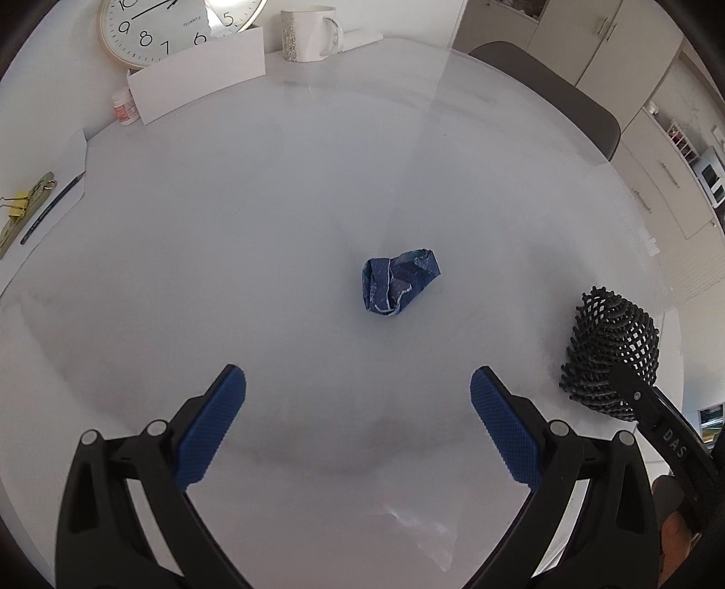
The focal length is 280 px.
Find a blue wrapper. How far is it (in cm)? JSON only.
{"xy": [391, 281], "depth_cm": 16.1}
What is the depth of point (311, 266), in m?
0.191
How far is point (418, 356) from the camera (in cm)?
17.7
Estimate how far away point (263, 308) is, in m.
0.176
